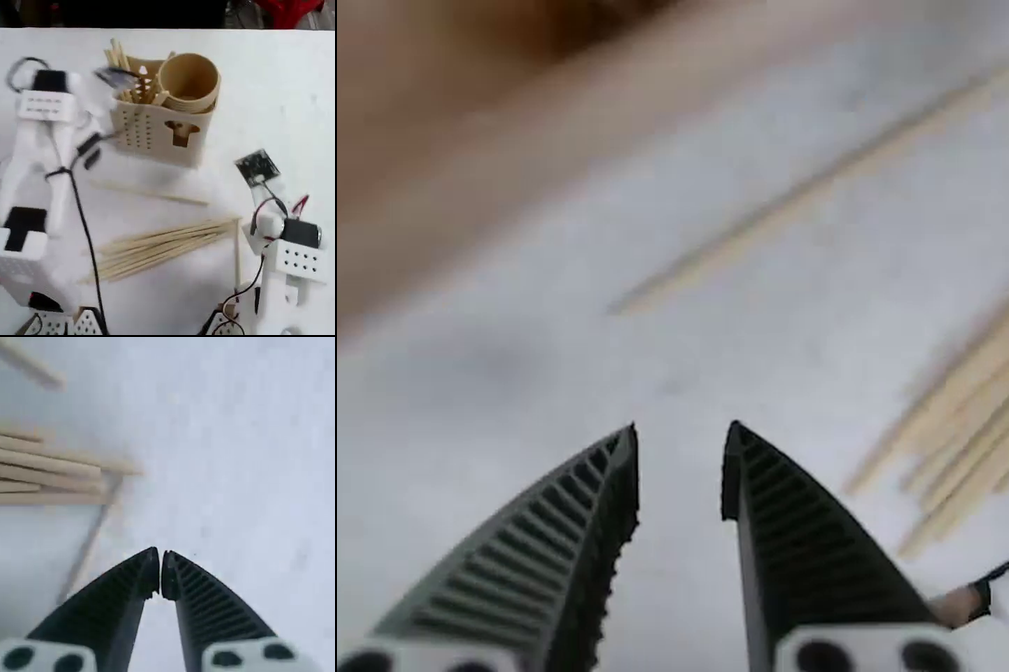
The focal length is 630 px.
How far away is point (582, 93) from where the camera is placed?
6.92 inches

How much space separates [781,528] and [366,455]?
0.574 ft

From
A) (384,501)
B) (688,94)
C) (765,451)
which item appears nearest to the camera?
(765,451)

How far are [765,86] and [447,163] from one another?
0.304 feet

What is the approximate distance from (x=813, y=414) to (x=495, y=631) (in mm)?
157

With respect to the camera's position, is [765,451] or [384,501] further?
[384,501]

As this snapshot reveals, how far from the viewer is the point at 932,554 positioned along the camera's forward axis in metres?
0.249

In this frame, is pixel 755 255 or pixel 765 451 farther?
pixel 755 255

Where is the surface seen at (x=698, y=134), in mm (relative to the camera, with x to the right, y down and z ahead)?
(7, -57, 181)

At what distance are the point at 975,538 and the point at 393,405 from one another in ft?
0.723

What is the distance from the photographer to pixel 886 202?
190 millimetres

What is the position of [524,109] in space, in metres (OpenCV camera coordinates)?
(-0.042, -0.063, 0.177)

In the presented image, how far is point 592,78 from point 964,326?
0.459 feet

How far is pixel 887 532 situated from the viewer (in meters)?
0.244

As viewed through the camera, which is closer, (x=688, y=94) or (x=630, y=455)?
(x=630, y=455)

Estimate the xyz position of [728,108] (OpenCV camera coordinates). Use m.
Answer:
(0.016, -0.064, 0.178)

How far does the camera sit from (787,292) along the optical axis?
201mm

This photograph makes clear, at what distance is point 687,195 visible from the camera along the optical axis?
18.8 centimetres

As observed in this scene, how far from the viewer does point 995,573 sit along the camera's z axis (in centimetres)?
25.4

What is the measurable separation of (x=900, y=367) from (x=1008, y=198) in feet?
0.203

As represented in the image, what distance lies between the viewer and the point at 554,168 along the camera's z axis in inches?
7.24

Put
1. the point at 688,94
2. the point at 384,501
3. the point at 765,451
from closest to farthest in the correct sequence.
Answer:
the point at 765,451, the point at 688,94, the point at 384,501

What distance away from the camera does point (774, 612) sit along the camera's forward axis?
0.272 feet
